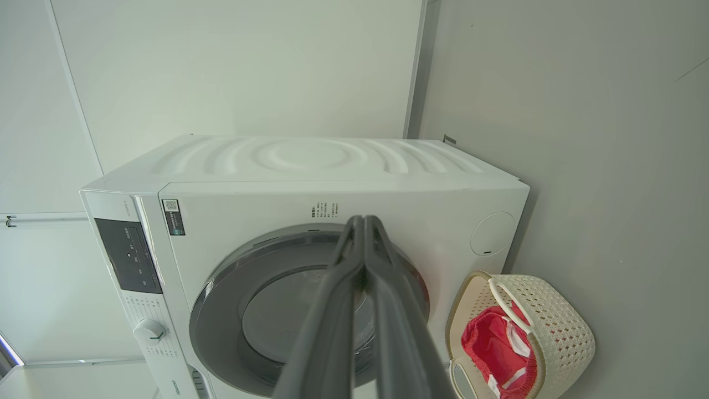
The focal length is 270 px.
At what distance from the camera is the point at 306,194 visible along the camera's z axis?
1.278 feet

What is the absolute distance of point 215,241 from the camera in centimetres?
38.5

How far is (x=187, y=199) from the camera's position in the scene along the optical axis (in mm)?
363

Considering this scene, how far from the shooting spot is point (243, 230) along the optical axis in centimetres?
38.4
